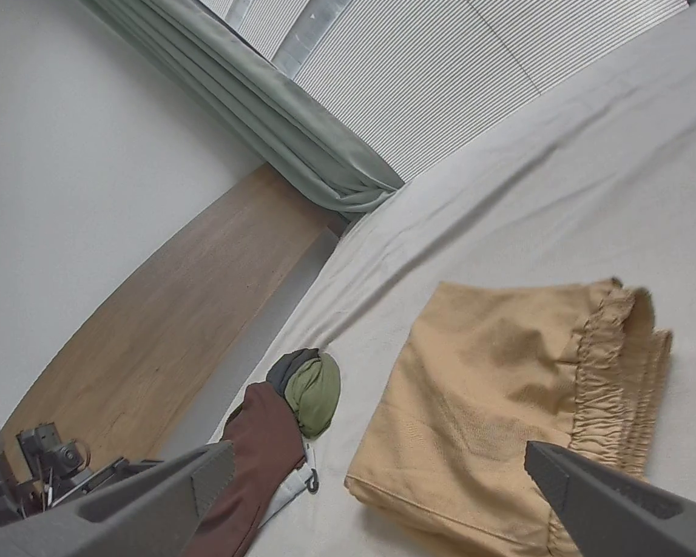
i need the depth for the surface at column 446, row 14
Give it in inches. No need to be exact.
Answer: 32 inches
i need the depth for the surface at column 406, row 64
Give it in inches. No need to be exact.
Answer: 38 inches
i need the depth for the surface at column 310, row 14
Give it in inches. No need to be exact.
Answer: 38 inches
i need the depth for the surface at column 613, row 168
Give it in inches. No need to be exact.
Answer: 12 inches
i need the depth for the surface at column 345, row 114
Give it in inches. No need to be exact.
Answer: 47 inches
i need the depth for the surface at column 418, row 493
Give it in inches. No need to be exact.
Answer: 7 inches
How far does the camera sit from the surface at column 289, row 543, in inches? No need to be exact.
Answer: 12 inches
